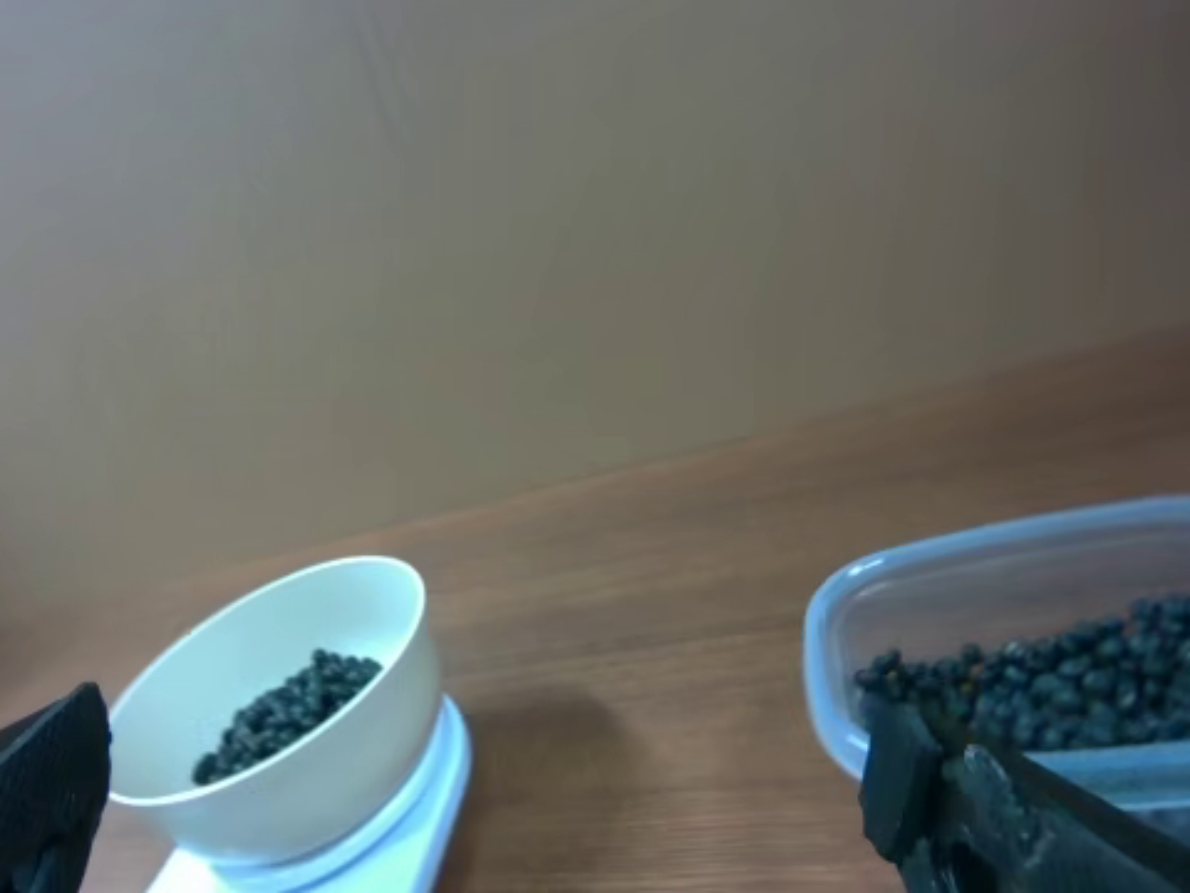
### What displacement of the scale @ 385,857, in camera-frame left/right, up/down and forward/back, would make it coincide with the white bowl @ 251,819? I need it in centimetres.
4.7 cm to the left; 3.2 cm up; 3.5 cm back

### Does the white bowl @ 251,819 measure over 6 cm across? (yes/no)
yes

